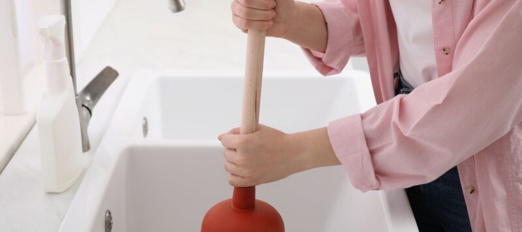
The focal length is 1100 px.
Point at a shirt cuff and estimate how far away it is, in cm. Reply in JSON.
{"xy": [353, 151], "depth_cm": 164.9}
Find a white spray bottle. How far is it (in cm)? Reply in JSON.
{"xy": [57, 112], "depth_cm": 168.2}
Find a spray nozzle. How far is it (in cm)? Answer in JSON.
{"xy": [53, 36], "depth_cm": 165.9}
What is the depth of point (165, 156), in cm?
193.0
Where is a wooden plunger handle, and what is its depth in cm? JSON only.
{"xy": [250, 105], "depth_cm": 161.7}
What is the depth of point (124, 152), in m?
1.900
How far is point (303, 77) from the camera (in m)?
2.318
